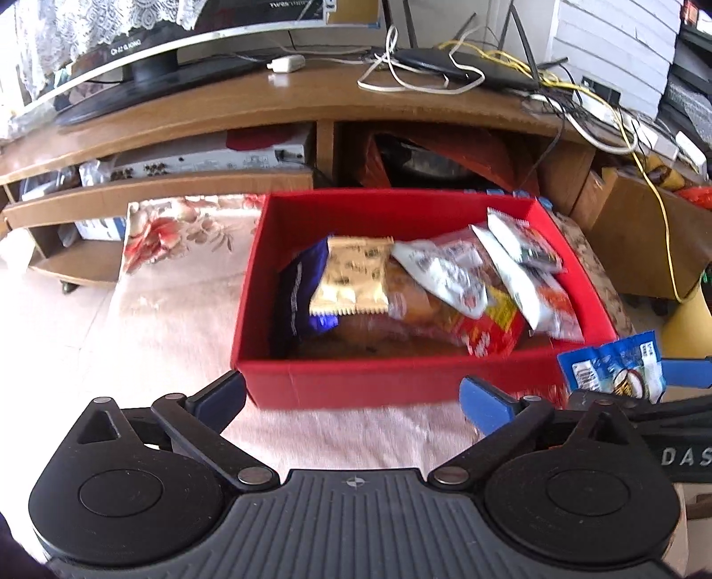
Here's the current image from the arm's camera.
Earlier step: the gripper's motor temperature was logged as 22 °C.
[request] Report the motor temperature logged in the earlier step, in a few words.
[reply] 22 °C
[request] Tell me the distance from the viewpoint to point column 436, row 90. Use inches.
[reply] 14.0in
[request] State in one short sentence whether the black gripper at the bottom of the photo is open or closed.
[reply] The gripper is open.
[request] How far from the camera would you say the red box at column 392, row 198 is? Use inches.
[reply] 12.0in
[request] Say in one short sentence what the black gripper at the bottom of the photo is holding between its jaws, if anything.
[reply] It is holding nothing between its jaws.
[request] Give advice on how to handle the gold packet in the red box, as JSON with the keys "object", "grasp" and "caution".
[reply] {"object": "gold packet", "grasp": "pinch it gently by an edge from above", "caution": "avoid squeezing hard, which could crush the contents or burst the wrapper"}
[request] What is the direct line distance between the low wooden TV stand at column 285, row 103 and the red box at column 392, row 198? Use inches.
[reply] 6.4in
